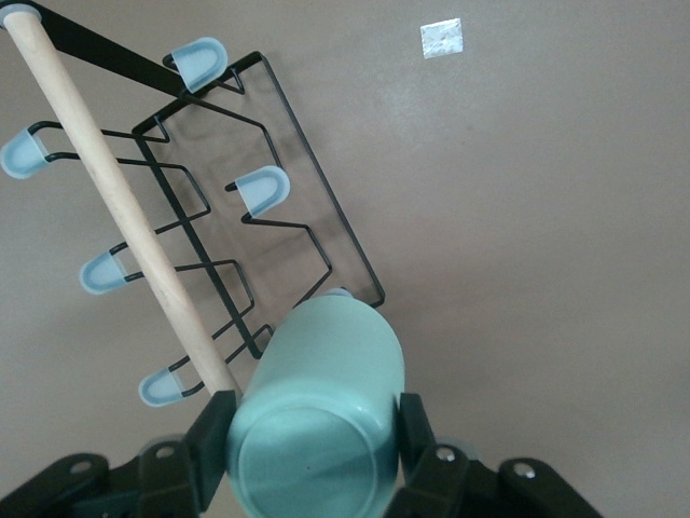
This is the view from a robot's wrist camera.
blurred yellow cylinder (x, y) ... not in this picture
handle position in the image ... (120, 205)
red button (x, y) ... not in frame
